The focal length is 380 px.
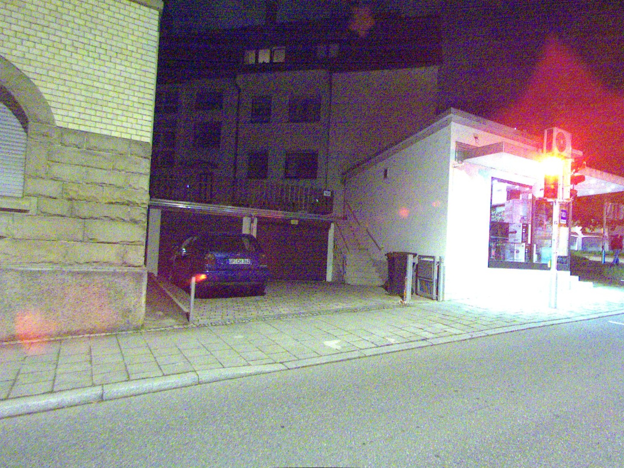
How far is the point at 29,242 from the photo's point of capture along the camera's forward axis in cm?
502

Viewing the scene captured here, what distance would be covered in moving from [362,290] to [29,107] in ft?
24.3

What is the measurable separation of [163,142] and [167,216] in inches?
450

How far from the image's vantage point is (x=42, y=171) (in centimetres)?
511

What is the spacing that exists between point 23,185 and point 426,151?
8.37m

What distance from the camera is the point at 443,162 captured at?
9.01m

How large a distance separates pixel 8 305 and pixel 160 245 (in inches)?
282

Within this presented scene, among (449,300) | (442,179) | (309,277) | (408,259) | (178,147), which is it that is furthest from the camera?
(178,147)

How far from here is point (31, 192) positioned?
5023 millimetres

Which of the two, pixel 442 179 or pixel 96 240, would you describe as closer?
pixel 96 240

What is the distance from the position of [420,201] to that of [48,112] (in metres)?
8.06

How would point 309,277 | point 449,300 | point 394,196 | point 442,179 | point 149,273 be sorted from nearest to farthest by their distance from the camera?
point 449,300, point 442,179, point 149,273, point 394,196, point 309,277

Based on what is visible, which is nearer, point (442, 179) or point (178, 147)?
point (442, 179)

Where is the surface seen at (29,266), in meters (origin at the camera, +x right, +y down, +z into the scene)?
(-3.61, 0.40, 4.97)

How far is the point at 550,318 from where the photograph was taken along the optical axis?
282 inches

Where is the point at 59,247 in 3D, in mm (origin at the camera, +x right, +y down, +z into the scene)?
(-3359, 176, 5173)

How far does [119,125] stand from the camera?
5.50 m

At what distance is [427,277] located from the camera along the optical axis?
9.04 metres

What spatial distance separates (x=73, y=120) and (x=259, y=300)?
446 centimetres

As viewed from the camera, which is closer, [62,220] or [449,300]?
[62,220]

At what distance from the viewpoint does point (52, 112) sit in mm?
5147

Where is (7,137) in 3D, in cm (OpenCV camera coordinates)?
(-396, -120, 509)

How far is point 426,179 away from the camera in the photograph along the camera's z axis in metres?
9.76
